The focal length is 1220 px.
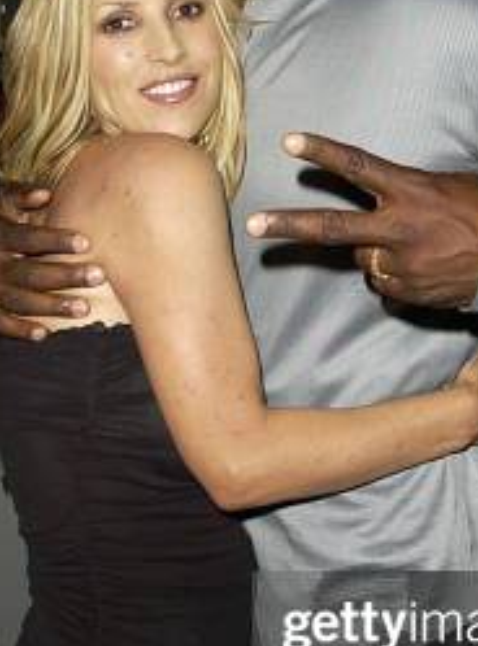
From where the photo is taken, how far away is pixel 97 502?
1391 millimetres

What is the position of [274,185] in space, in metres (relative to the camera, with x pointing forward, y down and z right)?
(1.57, -0.17, 0.05)

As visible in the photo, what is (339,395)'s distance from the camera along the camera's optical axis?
5.01 feet

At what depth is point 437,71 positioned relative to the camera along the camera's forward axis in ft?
4.70

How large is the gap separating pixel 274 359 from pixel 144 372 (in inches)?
9.5

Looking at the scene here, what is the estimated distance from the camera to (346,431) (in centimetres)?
142

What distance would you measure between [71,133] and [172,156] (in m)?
0.24

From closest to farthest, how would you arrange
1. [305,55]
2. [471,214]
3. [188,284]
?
[471,214] → [188,284] → [305,55]

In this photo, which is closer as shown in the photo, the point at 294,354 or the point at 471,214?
the point at 471,214

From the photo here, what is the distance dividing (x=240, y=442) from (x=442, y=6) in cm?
56

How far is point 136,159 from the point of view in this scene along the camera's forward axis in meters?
1.36

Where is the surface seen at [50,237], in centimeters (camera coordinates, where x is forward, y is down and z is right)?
(139, -9, -21)

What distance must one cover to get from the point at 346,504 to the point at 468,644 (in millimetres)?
230

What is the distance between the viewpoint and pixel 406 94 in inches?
57.1

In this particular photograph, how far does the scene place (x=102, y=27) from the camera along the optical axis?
1.56 meters

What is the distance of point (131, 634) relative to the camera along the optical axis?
1.40 m

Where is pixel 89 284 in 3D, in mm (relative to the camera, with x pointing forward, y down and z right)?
(1376, -42, -165)

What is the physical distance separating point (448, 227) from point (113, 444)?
1.61 ft

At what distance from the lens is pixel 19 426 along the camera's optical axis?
1417mm

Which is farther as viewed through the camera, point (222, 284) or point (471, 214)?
point (222, 284)

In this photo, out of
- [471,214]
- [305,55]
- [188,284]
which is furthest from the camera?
[305,55]

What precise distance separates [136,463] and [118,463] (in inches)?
0.8
